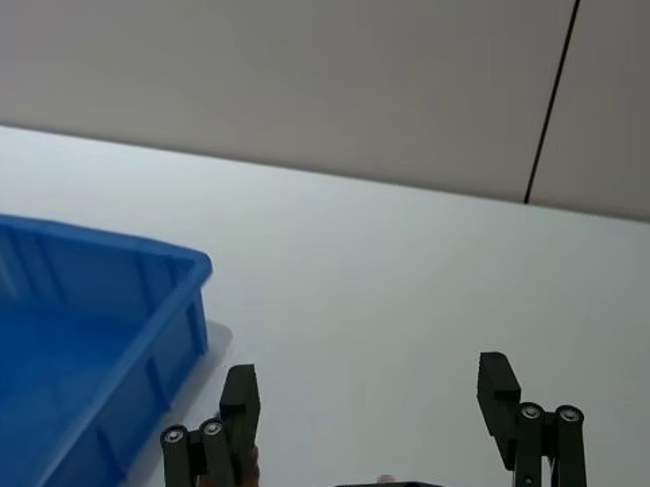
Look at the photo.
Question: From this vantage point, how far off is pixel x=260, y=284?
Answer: 0.434 meters.

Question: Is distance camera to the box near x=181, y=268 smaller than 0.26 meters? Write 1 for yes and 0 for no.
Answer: 0

